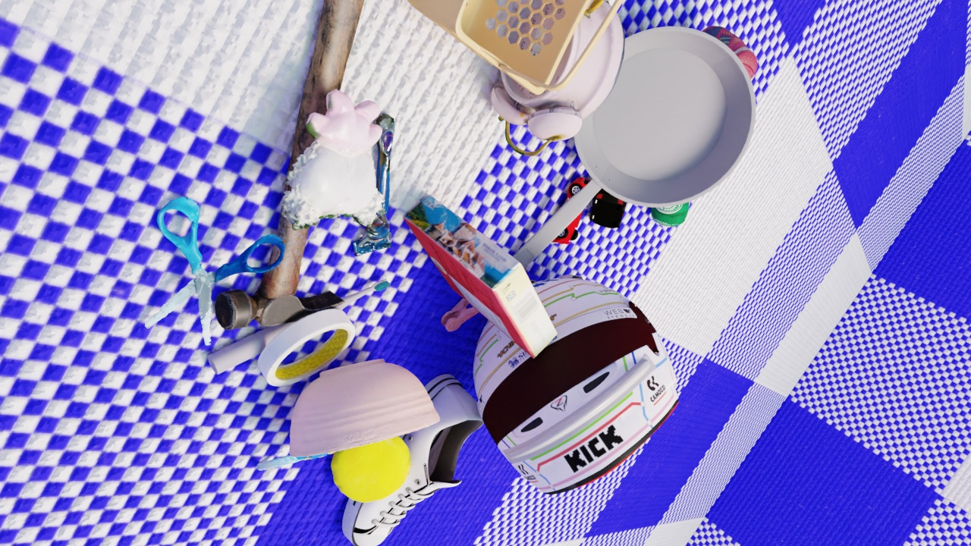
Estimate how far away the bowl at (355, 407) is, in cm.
70.4
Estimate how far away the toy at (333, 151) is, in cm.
54.8
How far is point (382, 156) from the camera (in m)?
0.635
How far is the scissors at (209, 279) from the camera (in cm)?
54.9
